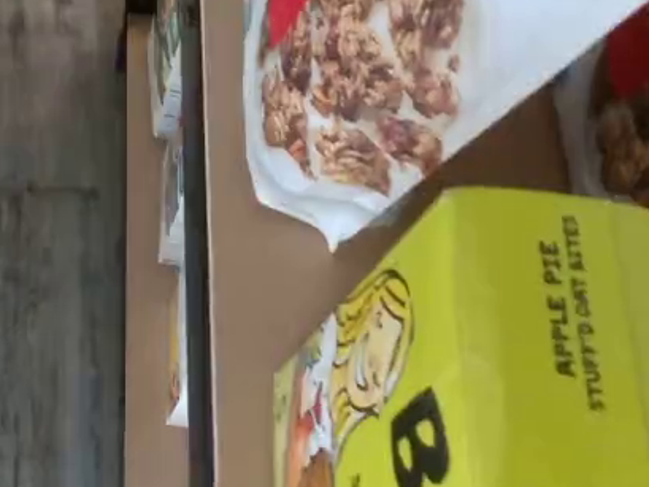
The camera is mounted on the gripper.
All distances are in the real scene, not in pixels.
**Question:** how far is it the spot at (321, 199) to the spot at (438, 405)
**Answer:** 15.6 cm

**Question:** The spot at (357, 322) and the spot at (145, 352): distance?
**Answer:** 78.5 cm

**Question:** Assess if the spot at (292, 468) is at a larger distance from the camera than the spot at (541, 102).
**Answer:** Nope

**Question:** If I'm looking through this camera, how far away is the spot at (321, 199)?
**Answer:** 33.8 cm

